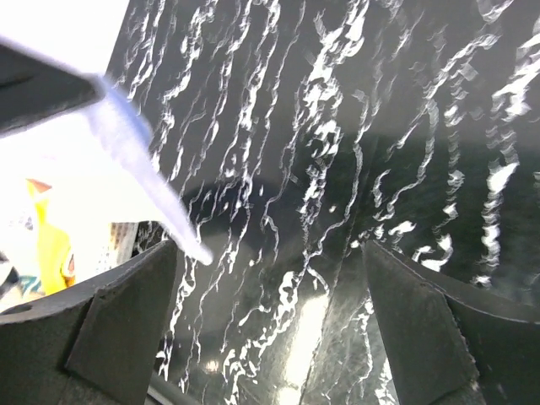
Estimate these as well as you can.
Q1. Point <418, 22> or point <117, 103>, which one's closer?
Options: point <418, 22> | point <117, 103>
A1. point <117, 103>

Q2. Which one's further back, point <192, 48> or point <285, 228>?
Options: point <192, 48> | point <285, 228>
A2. point <192, 48>

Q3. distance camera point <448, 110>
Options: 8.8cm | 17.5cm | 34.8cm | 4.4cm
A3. 34.8cm

